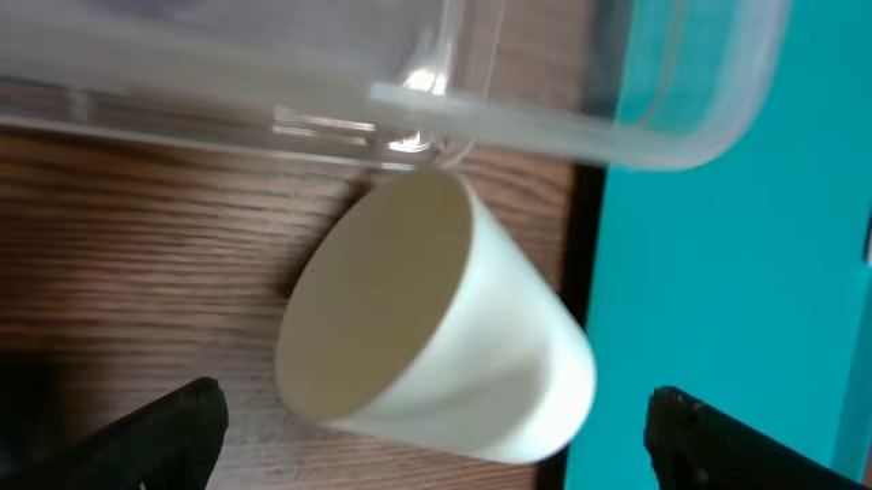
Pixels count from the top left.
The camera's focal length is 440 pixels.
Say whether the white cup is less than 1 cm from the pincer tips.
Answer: No.
